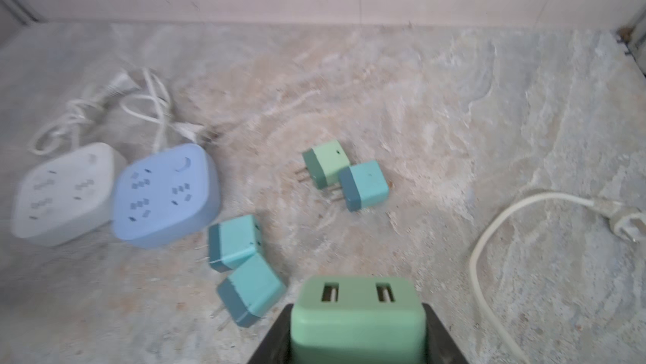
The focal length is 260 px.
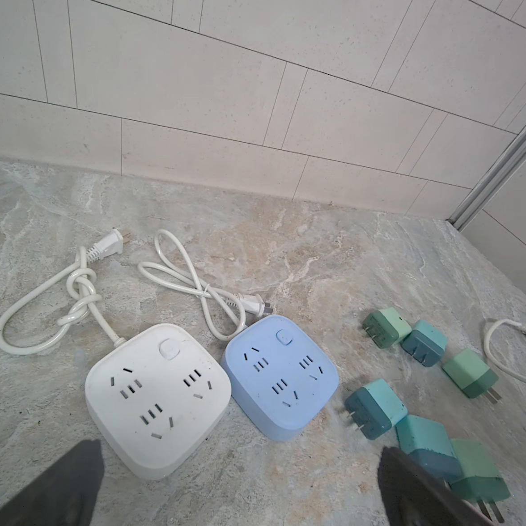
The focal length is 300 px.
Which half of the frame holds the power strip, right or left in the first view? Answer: Left
